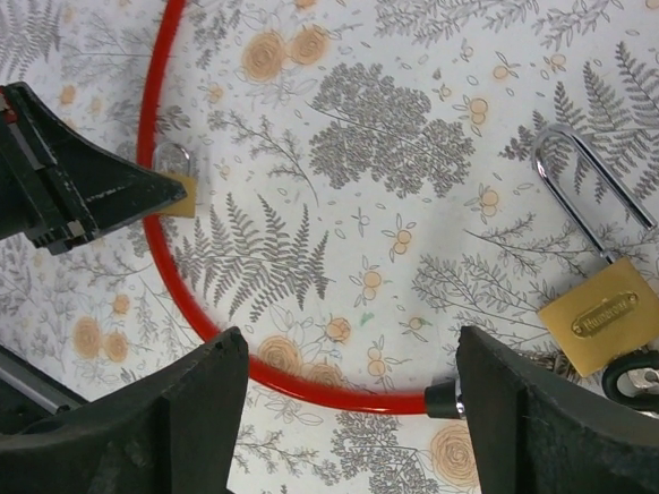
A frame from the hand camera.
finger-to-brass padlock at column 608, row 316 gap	18.1 centimeters.
